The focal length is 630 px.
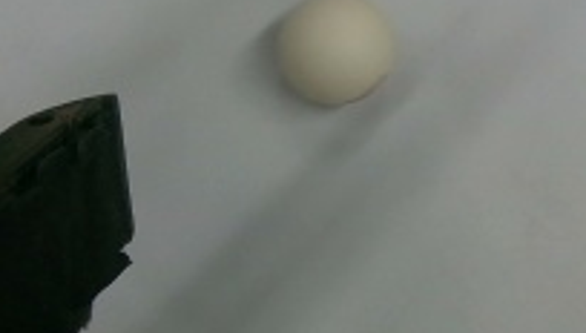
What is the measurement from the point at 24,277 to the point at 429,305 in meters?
0.171

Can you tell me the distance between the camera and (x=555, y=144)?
229 mm

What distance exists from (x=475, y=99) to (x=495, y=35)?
0.028 meters

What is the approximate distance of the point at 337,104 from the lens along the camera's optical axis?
0.218 m

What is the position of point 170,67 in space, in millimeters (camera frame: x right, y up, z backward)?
(-45, 37, -238)

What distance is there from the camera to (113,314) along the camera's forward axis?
22.5cm

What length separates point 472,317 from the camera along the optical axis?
22.1 centimetres

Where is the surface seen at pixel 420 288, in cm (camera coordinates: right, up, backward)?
(4.6, -4.3, -22.3)

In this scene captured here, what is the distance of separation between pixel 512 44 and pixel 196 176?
131mm

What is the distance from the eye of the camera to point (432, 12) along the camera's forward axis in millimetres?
238

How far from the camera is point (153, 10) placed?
24.2 centimetres

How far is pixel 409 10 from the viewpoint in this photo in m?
0.239

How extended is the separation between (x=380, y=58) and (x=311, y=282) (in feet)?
0.268

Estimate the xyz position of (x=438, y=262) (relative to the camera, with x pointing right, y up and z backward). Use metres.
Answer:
(0.052, -0.034, -0.224)

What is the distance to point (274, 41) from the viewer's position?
0.782ft

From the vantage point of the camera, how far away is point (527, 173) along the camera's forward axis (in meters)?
0.227

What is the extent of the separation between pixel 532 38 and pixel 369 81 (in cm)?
7.7

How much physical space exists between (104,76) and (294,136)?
0.240 feet
